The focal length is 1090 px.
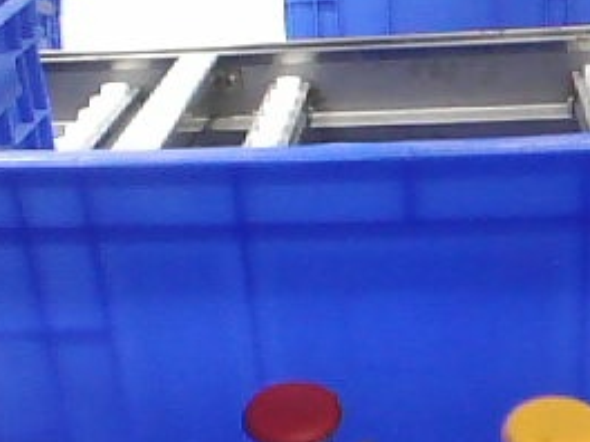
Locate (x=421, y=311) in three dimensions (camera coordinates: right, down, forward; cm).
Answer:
(5.2, 3.7, 44.6)

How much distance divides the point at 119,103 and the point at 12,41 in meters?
0.335

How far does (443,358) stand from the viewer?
454 mm

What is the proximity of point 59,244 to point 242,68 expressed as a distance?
2.094 feet

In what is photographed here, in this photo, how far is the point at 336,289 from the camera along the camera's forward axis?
1.464 ft

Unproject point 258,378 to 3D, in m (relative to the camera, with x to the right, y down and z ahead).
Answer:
(-0.016, 0.068, 0.471)

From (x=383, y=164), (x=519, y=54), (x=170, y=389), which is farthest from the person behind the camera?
(x=519, y=54)

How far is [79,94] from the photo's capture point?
1099 millimetres

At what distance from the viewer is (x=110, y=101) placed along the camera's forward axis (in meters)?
1.032

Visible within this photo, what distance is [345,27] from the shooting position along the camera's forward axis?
1.388 m

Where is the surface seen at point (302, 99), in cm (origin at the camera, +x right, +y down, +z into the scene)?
(0.8, -11.4, 102.3)

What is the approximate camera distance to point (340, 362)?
0.462 m

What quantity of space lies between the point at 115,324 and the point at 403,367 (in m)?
0.123

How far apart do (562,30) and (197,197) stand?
69.9 cm

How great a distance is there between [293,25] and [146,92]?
1.202 feet

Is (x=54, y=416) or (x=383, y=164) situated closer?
(x=383, y=164)

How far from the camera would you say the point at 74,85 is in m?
1.098

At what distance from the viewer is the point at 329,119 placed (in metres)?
1.069

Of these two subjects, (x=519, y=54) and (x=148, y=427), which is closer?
(x=148, y=427)

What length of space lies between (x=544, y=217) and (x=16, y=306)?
0.223 meters

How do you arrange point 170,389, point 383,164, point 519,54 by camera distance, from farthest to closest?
point 519,54 > point 170,389 > point 383,164

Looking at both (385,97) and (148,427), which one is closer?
(148,427)

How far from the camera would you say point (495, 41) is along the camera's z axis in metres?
1.035
